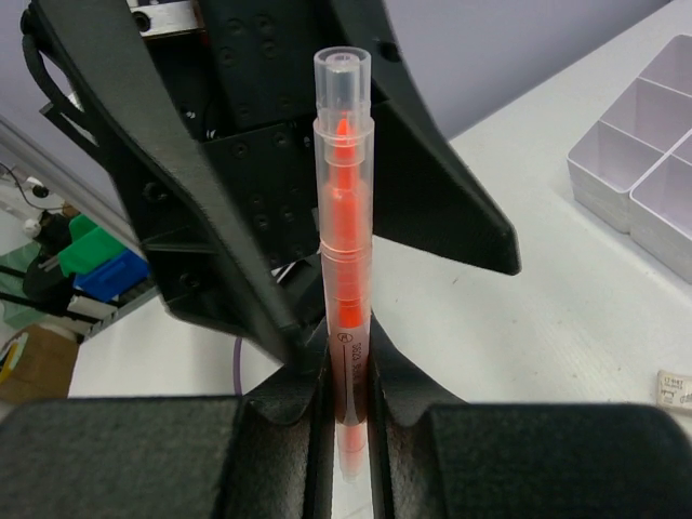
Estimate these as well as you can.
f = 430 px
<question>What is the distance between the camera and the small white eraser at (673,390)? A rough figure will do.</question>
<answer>It's 14 in away.</answer>
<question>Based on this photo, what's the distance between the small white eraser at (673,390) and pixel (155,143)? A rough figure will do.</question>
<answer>Roughly 17 in in a straight line.</answer>
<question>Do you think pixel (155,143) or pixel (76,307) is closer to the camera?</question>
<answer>Pixel (155,143) is the nearer one.</answer>
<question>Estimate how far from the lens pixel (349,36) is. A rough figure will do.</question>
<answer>Maybe 5 in.</answer>
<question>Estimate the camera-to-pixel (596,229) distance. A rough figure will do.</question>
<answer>Depth: 20 in.</answer>
